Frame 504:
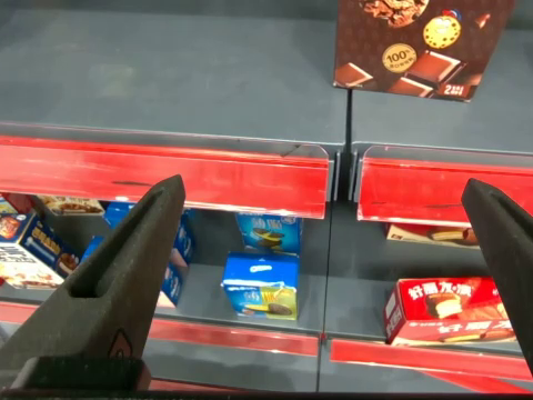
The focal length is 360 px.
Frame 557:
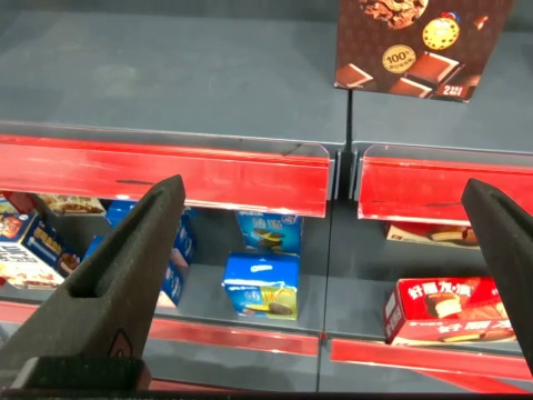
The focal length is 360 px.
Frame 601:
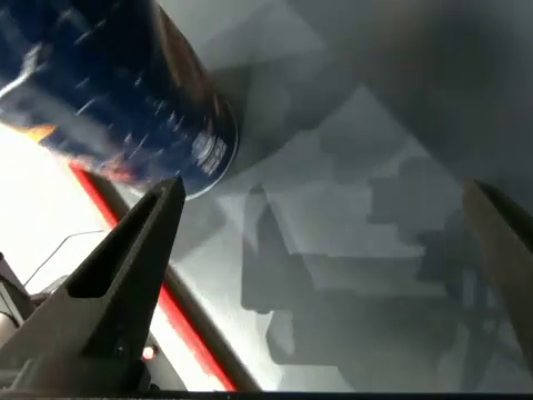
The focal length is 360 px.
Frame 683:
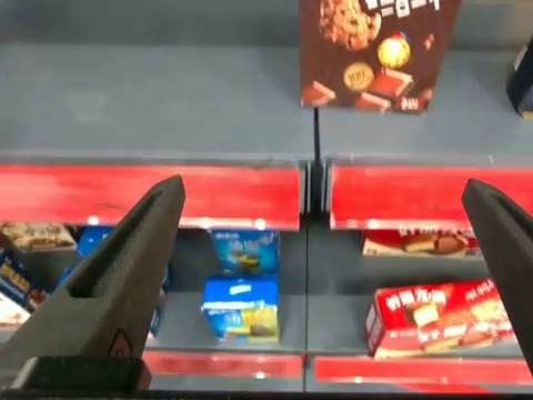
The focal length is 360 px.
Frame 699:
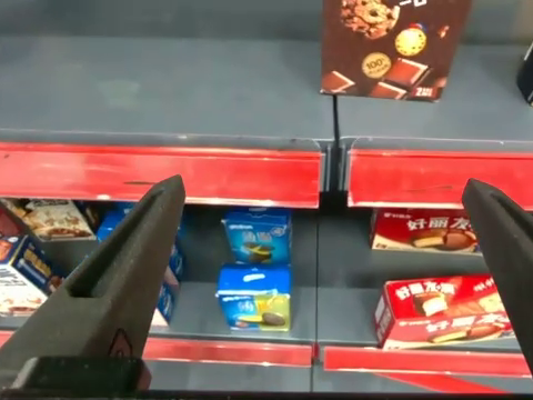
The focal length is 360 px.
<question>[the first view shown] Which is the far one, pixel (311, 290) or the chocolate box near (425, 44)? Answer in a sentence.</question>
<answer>It's pixel (311, 290).</answer>
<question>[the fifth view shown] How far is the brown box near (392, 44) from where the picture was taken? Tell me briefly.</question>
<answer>Looks like 9.4 inches.</answer>
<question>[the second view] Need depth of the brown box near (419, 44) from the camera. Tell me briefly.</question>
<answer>Estimated at 8.2 inches.</answer>
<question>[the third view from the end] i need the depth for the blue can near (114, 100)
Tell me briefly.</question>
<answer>4.2 inches or so.</answer>
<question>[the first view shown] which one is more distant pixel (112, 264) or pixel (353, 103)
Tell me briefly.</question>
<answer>Probably pixel (353, 103).</answer>
